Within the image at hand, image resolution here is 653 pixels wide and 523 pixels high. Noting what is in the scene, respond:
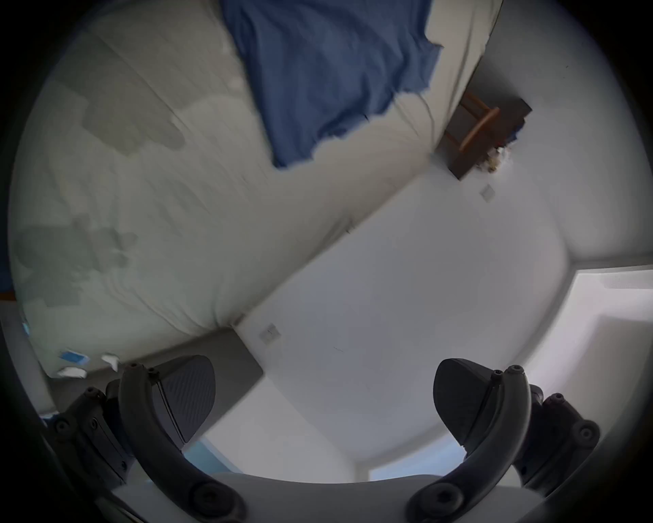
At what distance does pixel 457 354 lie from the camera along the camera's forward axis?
3.943ft

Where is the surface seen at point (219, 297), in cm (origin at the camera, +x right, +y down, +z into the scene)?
(-49.0, 15.9, 78.8)

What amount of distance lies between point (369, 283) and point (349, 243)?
320 millimetres

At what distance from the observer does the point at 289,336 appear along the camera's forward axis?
1.407 m

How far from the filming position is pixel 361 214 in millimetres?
1207

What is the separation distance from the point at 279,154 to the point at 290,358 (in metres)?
1.440

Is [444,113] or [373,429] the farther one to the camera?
[373,429]

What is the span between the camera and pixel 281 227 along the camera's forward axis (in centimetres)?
66.4

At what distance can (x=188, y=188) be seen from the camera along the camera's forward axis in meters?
0.273

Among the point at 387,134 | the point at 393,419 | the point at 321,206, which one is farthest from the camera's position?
the point at 393,419

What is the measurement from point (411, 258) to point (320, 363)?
1041 mm

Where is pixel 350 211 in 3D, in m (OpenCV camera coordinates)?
(0.127, -0.275, 1.010)

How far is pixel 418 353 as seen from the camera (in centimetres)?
125.7

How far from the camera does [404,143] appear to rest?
2.162ft

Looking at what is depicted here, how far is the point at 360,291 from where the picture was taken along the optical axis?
1.355m

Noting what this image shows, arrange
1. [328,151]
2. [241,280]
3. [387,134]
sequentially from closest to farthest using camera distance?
1. [328,151]
2. [387,134]
3. [241,280]

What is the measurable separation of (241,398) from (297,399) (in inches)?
21.70

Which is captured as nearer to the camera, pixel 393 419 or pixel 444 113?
pixel 444 113

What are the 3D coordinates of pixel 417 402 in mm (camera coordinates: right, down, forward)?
(751, 1162, 1213)

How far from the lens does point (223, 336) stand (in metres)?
1.279

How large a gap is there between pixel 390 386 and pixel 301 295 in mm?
1011

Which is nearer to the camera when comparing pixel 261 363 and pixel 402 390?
pixel 402 390

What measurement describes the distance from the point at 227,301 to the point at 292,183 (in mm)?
739
